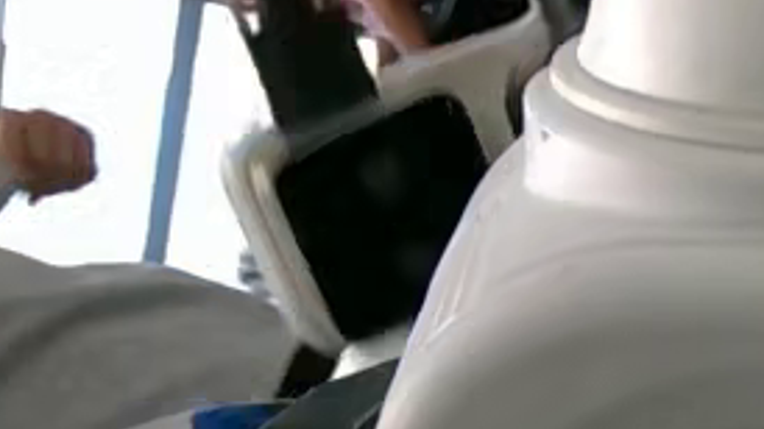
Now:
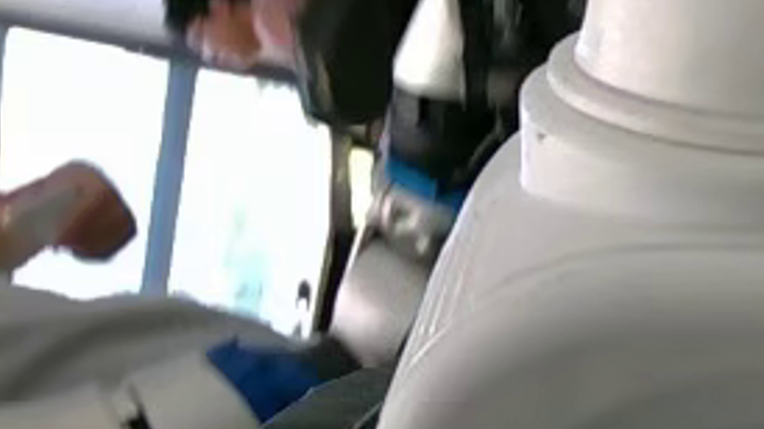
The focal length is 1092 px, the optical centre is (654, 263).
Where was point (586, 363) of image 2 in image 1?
moved
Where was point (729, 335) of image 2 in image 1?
moved
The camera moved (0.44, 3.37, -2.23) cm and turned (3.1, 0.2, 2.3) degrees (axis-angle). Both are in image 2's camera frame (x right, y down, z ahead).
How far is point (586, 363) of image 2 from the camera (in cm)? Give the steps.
Same point in image 1: it moved, so can't triangulate
Estimated depth ≈ 6.6 cm
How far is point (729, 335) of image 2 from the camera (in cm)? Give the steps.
Same point in image 1: it moved, so can't triangulate
Estimated depth ≈ 6.6 cm
